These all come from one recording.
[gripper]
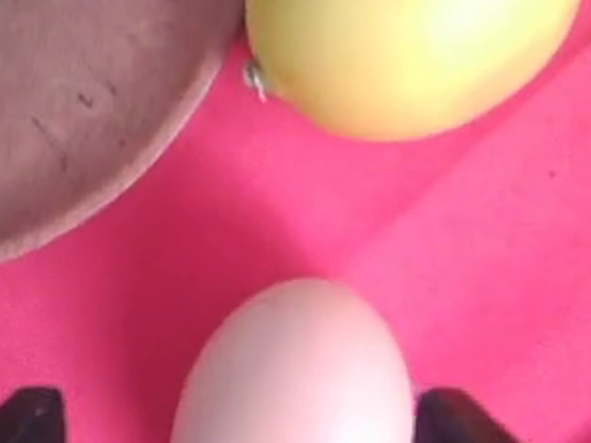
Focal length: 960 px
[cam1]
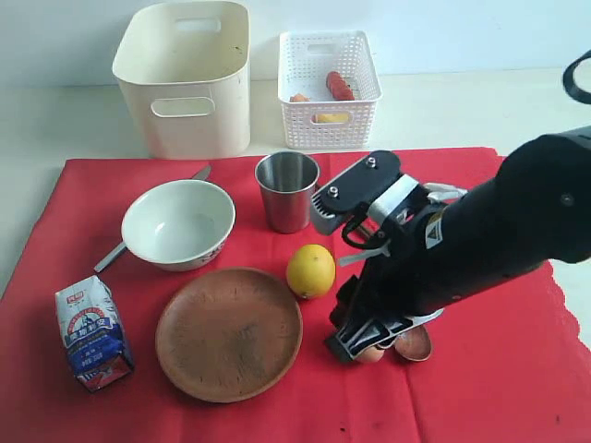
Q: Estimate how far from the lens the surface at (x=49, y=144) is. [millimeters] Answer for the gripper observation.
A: Approximately 191 millimeters
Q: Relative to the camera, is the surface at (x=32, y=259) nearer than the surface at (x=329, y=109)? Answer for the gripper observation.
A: Nope
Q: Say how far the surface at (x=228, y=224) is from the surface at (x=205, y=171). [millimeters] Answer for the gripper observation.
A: Approximately 12 millimeters
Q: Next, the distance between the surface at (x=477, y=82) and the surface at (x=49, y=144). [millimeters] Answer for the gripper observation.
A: Approximately 86 millimeters
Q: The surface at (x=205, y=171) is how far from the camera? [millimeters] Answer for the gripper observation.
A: Approximately 198 millimeters
